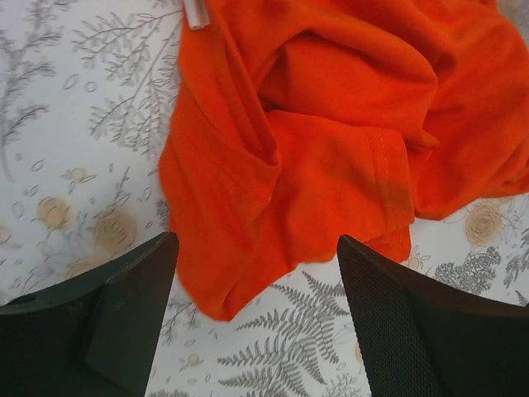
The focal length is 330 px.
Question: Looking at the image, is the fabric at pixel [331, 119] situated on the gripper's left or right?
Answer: Right, I think.

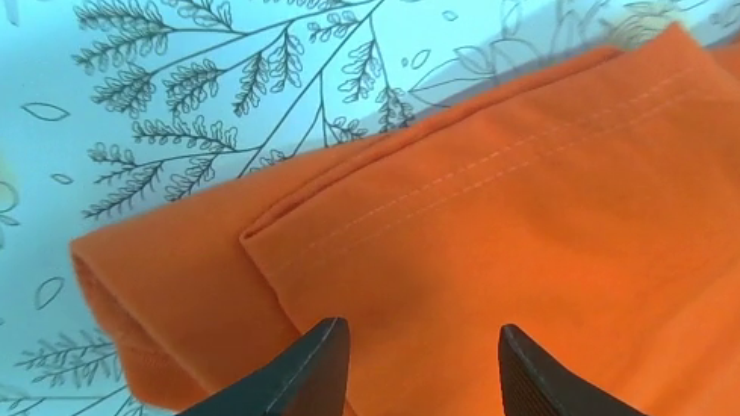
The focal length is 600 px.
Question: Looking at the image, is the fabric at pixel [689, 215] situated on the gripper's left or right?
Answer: Right, I think.

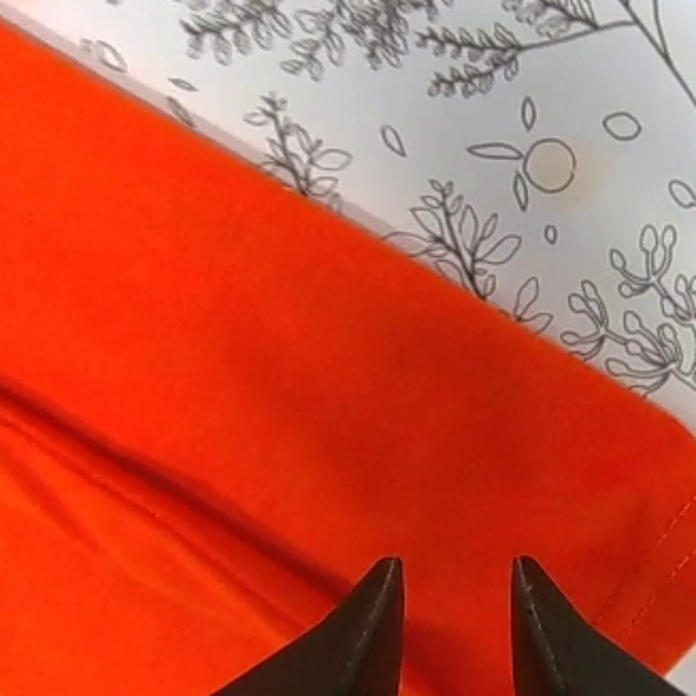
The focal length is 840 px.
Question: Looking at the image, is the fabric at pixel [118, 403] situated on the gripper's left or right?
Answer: Left, I think.

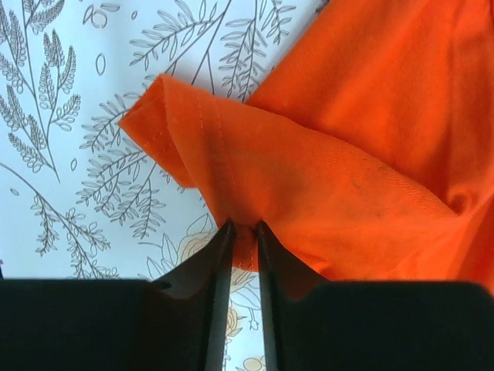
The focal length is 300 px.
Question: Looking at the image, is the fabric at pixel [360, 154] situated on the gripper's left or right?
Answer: Right, I think.

